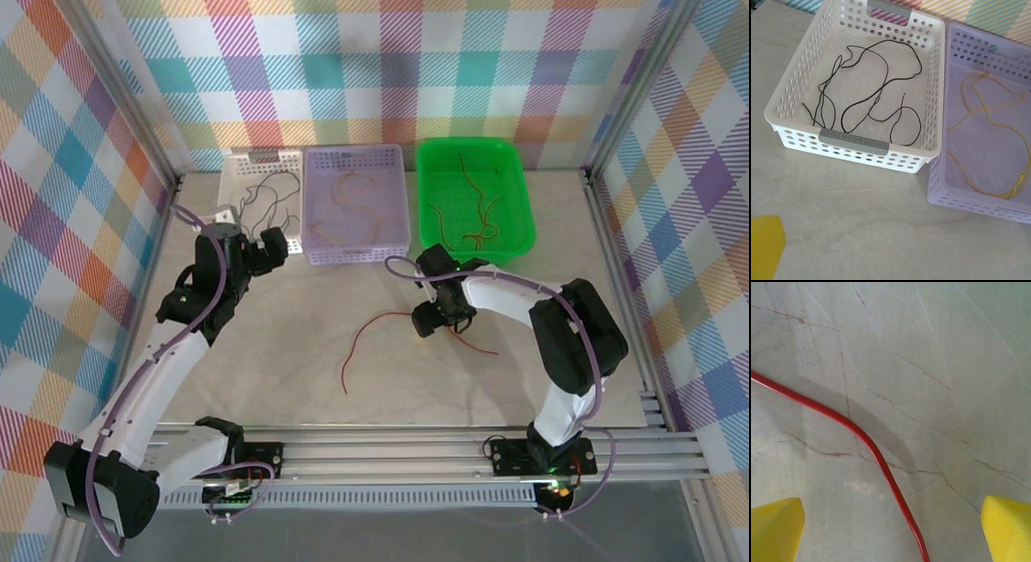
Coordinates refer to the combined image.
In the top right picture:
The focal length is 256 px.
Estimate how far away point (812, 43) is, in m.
0.380
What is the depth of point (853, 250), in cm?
30.2
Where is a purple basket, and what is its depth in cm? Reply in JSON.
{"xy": [991, 200], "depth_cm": 29.6}
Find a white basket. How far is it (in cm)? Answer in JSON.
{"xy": [853, 141], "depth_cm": 28.7}
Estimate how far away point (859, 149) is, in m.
0.297
